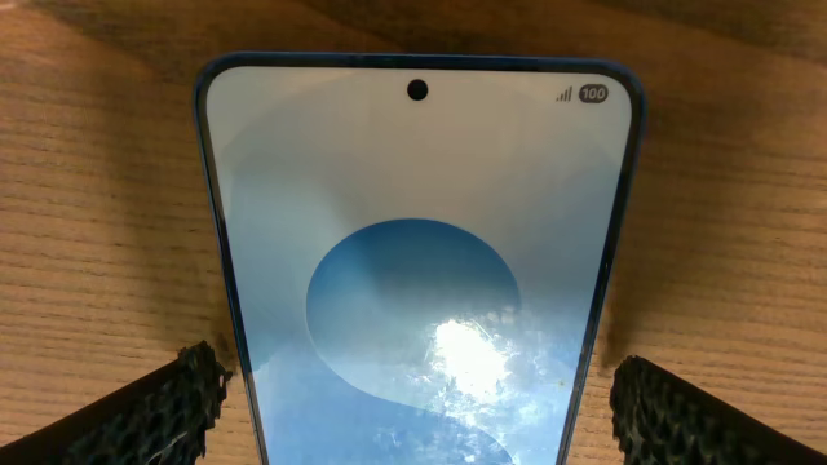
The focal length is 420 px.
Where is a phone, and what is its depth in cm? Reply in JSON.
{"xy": [420, 175], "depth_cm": 7.4}
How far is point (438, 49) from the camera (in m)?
0.073
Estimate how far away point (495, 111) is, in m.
0.070
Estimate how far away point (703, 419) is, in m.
0.070
